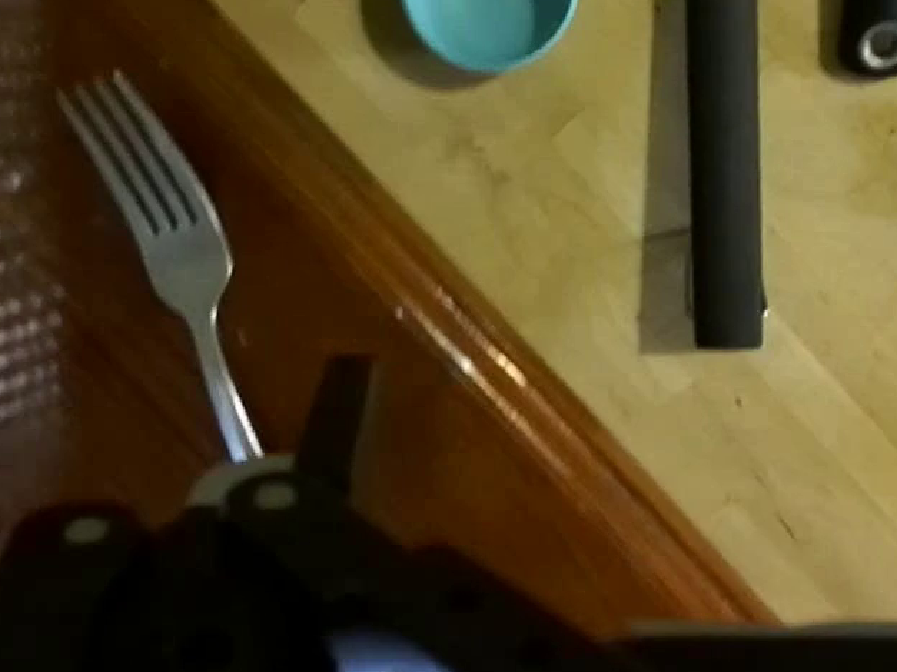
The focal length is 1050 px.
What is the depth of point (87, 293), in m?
0.332
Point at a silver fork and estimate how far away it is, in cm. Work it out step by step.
Pixel: (145, 172)
Edges: (151, 279), (225, 243)
Span in the image = sqrt((225 - 151)**2 + (279 - 243)**2) = 82 px
Actual span ~ 2.7 cm
Distance from the camera = focal length * actual span / span in the image = 1050 * 2.7 / 82 = 34.6 cm
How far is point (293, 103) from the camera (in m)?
0.332
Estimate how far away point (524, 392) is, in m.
0.331
